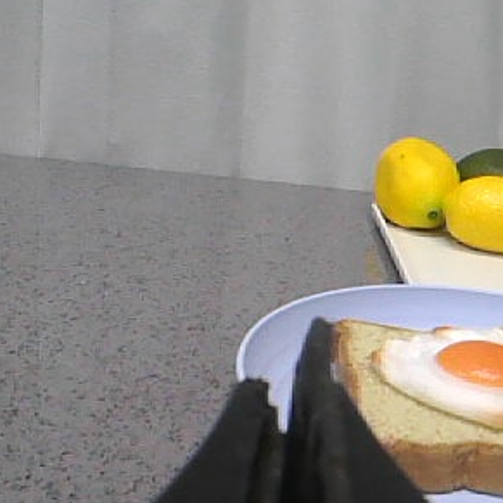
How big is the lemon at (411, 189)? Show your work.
Real size ≈ 7.1 cm
Endpoints: (399, 223), (429, 140)
Size in the image = √((429 − 399)² + (223 − 140)²) = 88 px
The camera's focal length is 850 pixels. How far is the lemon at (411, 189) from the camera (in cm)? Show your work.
Depth = focal length × real size / size in the image = 850 × 7.1 / 88 = 68.6 cm
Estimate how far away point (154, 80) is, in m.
0.759
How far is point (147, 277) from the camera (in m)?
0.513
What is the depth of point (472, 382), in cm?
33.0
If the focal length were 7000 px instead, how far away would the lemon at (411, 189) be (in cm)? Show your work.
Depth = focal length × real size / size in the image = 7000 × 7.1 / 88 = 564.8 cm
